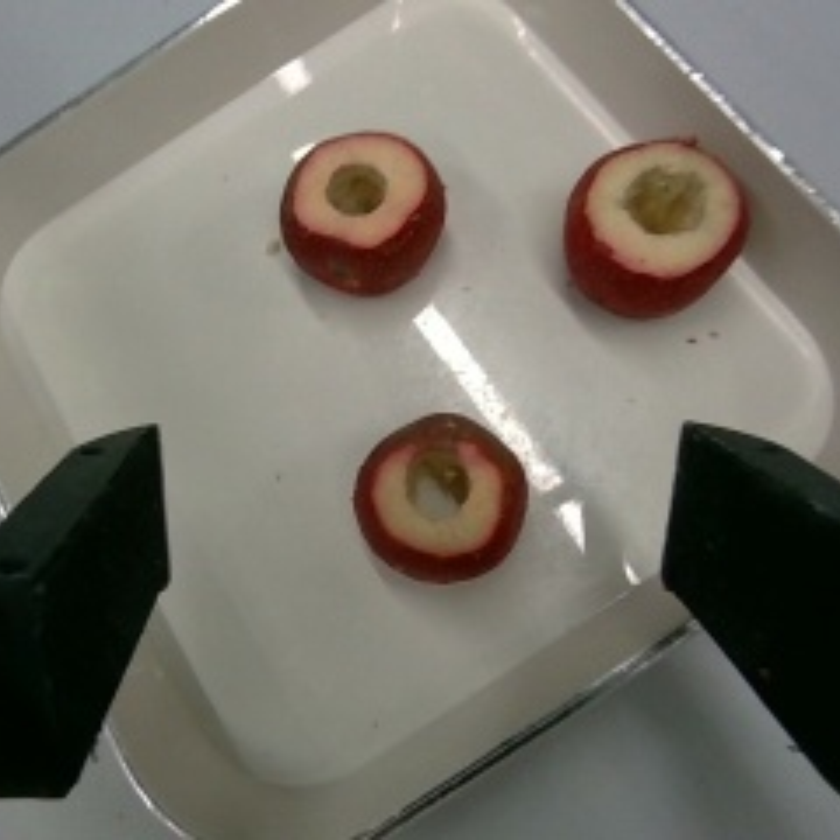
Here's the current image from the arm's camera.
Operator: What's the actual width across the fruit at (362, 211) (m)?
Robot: 0.030
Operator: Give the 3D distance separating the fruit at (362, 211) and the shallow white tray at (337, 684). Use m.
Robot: 0.088
